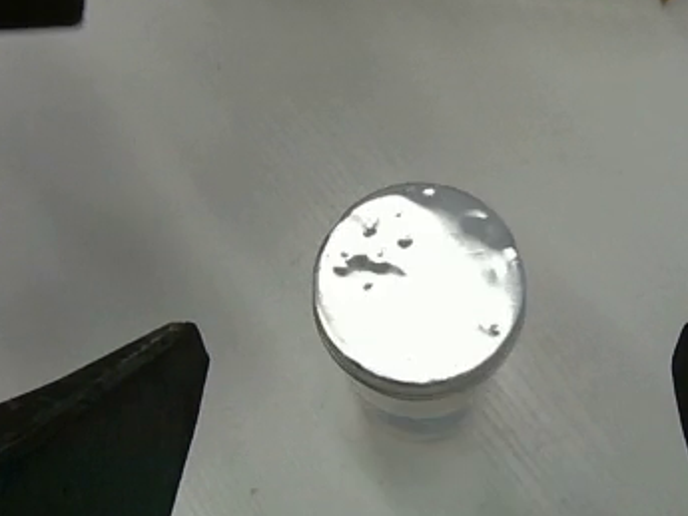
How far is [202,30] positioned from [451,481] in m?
0.255

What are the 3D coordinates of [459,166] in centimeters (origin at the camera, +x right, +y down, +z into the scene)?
(5.6, -4.4, 37.3)

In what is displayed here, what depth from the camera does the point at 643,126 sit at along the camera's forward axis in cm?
36.9

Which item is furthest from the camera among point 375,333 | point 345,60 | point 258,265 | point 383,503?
point 345,60

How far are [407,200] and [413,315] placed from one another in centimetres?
3.2

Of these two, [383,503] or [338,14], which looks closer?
[383,503]

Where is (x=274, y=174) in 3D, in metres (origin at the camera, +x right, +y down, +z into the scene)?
(-0.033, -0.040, 0.382)

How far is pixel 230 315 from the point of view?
0.363 metres

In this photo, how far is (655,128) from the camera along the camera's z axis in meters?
0.368

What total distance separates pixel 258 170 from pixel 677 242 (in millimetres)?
201

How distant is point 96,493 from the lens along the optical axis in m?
0.110

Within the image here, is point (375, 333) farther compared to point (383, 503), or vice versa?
point (383, 503)

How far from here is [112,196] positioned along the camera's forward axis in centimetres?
38.7

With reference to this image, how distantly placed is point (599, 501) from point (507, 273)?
16.6 cm

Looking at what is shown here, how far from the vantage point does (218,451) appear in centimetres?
34.5

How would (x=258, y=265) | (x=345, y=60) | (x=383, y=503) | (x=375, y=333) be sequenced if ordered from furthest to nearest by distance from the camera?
(x=345, y=60), (x=258, y=265), (x=383, y=503), (x=375, y=333)

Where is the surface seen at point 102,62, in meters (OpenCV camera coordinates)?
(-0.122, -0.100, 0.411)

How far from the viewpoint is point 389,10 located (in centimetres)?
40.4

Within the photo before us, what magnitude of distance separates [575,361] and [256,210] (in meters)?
0.162

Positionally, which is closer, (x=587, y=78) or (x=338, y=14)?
(x=587, y=78)

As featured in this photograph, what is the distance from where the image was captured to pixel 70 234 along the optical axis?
0.383 meters

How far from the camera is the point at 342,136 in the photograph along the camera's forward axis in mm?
384

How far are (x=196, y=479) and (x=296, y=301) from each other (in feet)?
0.282
